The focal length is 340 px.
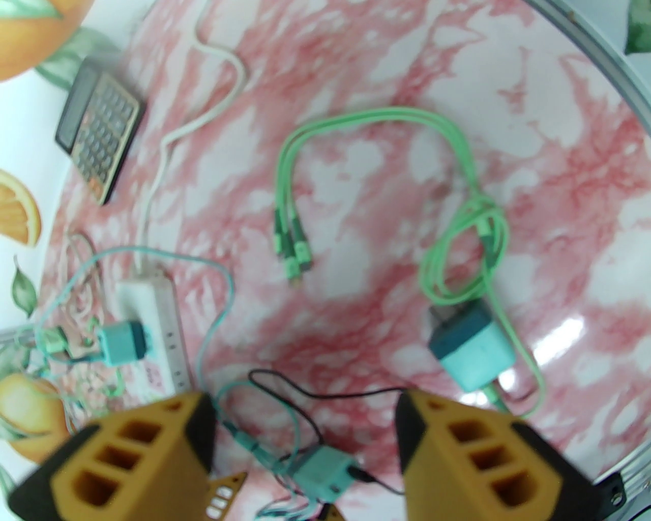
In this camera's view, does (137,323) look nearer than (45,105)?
Yes

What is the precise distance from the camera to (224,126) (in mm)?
270

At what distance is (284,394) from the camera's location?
266 millimetres

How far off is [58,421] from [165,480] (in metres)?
0.98

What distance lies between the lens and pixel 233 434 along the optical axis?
0.29 metres

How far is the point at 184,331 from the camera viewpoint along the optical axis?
0.32 metres

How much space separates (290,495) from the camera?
0.28 metres

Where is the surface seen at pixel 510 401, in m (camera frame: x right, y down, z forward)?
(0.140, 0.105, 0.178)

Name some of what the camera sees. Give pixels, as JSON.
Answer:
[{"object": "green cable", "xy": [467, 219]}]

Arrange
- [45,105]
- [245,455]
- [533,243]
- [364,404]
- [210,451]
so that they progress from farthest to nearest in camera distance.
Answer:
[45,105] → [245,455] → [364,404] → [533,243] → [210,451]

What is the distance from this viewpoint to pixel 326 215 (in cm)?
23.3

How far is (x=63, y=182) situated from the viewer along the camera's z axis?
1.517 feet

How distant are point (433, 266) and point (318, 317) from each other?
0.11 meters

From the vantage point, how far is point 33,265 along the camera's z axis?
0.58 m

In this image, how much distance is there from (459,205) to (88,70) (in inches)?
18.61

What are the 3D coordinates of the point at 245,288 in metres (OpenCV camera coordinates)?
(-0.048, 0.034, 0.274)

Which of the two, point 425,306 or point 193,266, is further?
point 193,266

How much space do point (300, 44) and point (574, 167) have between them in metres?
0.21
